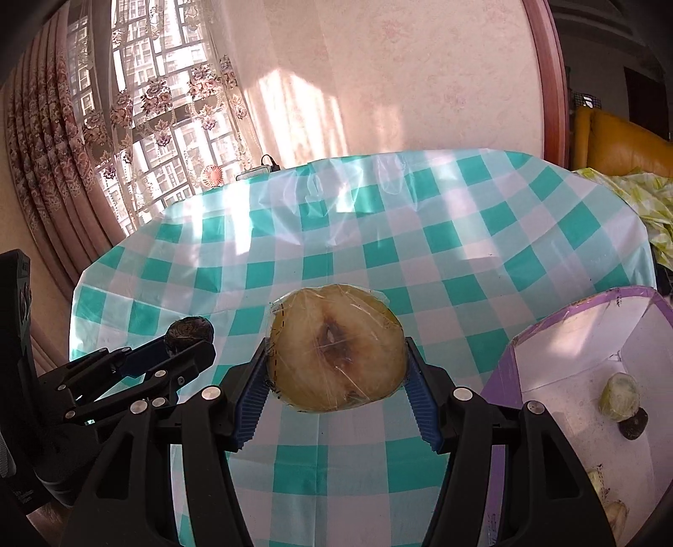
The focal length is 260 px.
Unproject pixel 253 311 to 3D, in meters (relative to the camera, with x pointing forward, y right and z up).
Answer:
(0.412, -0.141, -0.053)

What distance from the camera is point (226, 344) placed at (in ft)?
1.195

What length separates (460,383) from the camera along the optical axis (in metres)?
0.245

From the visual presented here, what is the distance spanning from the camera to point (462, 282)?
364mm

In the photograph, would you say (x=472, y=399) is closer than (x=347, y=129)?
Yes

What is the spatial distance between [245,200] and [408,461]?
51.8 centimetres

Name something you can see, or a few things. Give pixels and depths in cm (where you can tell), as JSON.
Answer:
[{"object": "purple box", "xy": [560, 324]}, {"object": "film-wrapped halved fruit", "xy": [337, 347]}, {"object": "tabletop", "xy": [379, 236], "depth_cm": 46.5}]

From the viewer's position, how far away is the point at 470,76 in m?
0.475

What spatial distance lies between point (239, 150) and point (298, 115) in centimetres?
55.1

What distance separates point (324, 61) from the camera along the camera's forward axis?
0.760 m

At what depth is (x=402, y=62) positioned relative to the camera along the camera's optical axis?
0.590m

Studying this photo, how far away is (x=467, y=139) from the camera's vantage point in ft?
2.026

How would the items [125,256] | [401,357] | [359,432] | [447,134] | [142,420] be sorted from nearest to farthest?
[142,420]
[401,357]
[359,432]
[125,256]
[447,134]

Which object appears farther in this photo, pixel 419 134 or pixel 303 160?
pixel 303 160

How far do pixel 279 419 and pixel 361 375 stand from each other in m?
0.209

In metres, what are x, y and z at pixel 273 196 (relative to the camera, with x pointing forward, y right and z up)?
(0.488, -0.129, 0.164)

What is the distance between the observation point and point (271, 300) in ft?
1.401

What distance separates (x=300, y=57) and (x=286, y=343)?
3.423 ft
